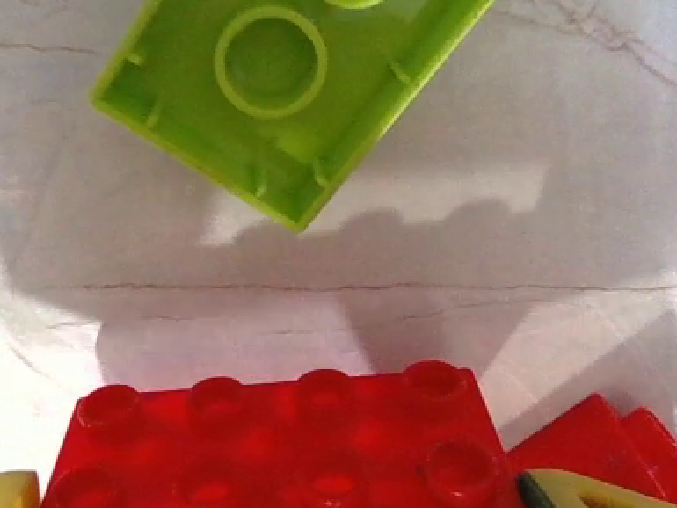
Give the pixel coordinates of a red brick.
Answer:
(271, 498)

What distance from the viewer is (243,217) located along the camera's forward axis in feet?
0.341

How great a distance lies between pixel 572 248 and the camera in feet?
0.373

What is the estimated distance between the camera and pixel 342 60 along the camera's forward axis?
0.083m

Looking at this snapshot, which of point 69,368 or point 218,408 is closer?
point 218,408

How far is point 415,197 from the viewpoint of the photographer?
10.6 centimetres

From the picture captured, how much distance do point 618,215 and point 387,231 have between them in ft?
0.118

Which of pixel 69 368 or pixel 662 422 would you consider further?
pixel 662 422

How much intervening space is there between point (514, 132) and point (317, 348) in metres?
0.047

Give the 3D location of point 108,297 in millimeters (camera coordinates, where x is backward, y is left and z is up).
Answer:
(-108, 37, -7)

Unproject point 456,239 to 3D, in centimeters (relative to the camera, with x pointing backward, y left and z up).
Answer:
(-11.0, -1.8, 0.2)

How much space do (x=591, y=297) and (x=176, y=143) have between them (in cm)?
7.4

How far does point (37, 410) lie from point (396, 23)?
0.293ft

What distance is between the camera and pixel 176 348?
0.377ft

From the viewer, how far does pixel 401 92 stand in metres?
0.083

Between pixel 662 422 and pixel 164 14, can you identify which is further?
pixel 662 422

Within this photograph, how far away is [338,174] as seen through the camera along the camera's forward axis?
3.42 inches

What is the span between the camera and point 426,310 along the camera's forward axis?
0.116 metres
